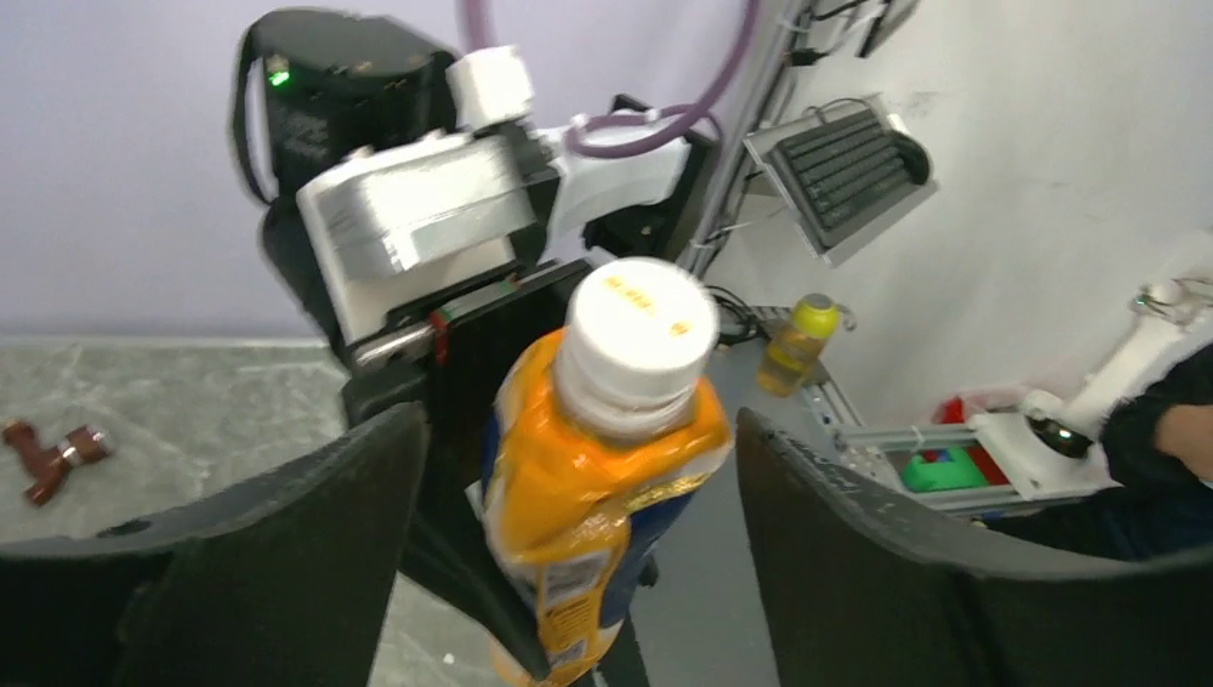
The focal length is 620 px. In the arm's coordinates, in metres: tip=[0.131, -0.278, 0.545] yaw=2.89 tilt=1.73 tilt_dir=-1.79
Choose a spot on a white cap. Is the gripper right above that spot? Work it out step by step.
White cap: pixel (642, 328)
Going straight down, the gripper lands at: (579, 419)
Offset right in the picture ≈ 0.007 m
Offset up in the picture ≈ -0.004 m
Picture right, in the arm's axes = (cos(yaw), sin(yaw)) = (cos(2.89), sin(2.89)) = (-0.969, 0.249)
Picture up, in the arm's axes = (-sin(yaw), cos(yaw)) = (-0.249, -0.969)
Move = offset right * picture right + offset up * picture up = 0.007 * (-0.969, 0.249) + (-0.004) * (-0.249, -0.969) = (-0.006, 0.006) m
New position = tip + move = (0.131, -0.278) + (-0.006, 0.006) = (0.125, -0.272) m
Distance to move = sqrt((-0.006)^2 + 0.006^2) = 0.008 m
Lined up (within 0.02 m)? 0.008 < 0.02, so yes
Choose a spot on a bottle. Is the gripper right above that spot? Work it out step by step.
Bottle: pixel (608, 440)
Going straight down, the gripper lands at: (579, 419)
Offset right in the picture ≈ 0.007 m
Offset up in the picture ≈ -0.010 m
Picture right, in the arm's axes = (cos(yaw), sin(yaw)) = (cos(2.89), sin(2.89)) = (-0.969, 0.249)
Picture up, in the arm's axes = (-sin(yaw), cos(yaw)) = (-0.249, -0.969)
Move = offset right * picture right + offset up * picture up = 0.007 * (-0.969, 0.249) + (-0.010) * (-0.249, -0.969) = (-0.004, 0.011) m
New position = tip + move = (0.131, -0.278) + (-0.004, 0.011) = (0.127, -0.267) m
Distance to move = sqrt((-0.004)^2 + 0.011^2) = 0.012 m
Lined up (within 0.02 m)? 0.012 < 0.02, so yes
